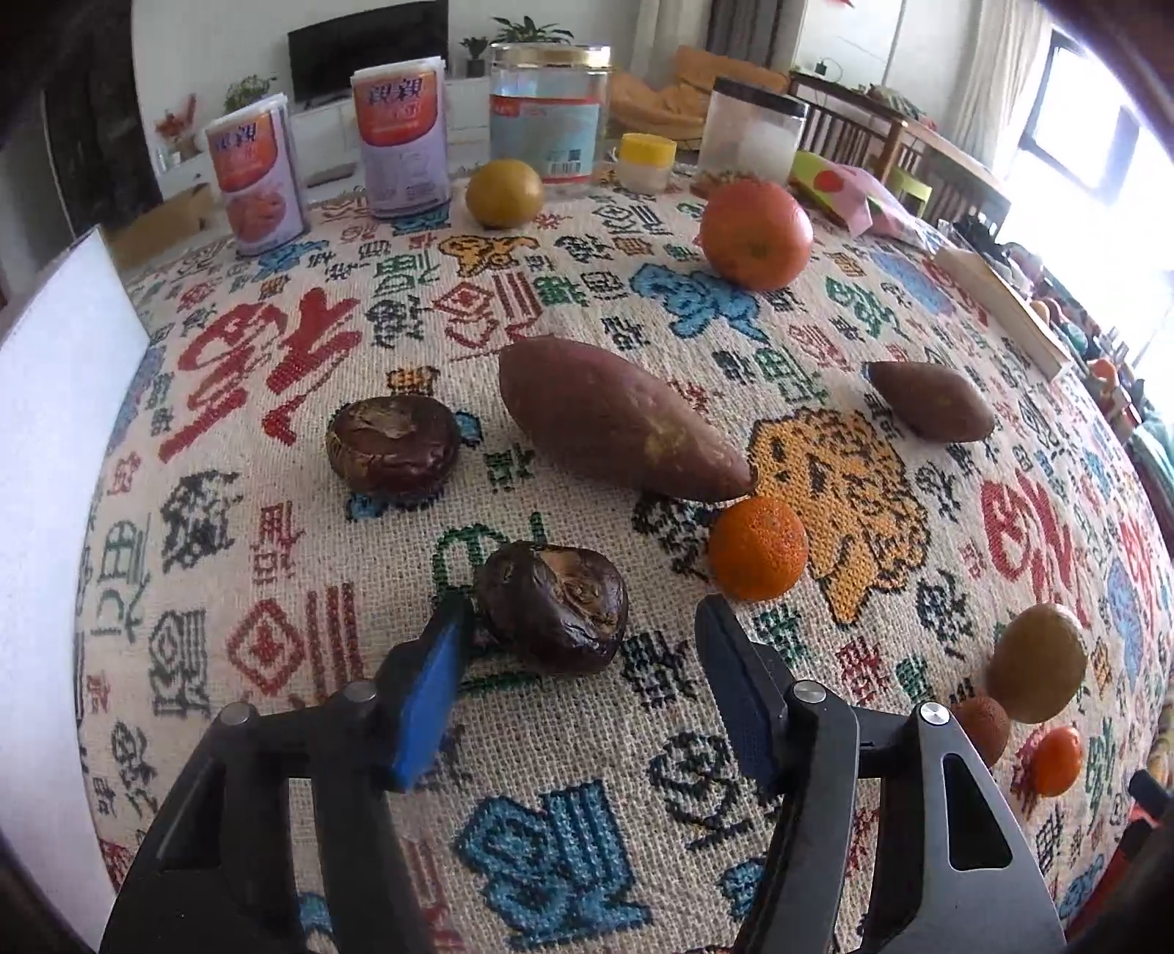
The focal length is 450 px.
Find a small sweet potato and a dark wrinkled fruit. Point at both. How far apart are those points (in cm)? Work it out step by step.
Small sweet potato: at (931, 401), depth: about 17.2 cm
Dark wrinkled fruit: at (558, 597), depth: about 10.8 cm
Difference in the image plane: about 19.1 cm
Depth difference = 17.2 - 10.8 = 6.4 cm
Total distance = sqrt(difference in the image plane^2 + depth difference^2) = sqrt(19.1^2 + 6.4^2) = 20.1 cm
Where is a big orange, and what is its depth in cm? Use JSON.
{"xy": [755, 234], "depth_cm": 20.6}
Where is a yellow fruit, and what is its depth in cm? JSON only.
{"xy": [505, 191], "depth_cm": 23.6}
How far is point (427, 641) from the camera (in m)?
0.092
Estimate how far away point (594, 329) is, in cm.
20.5
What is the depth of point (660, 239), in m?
0.269
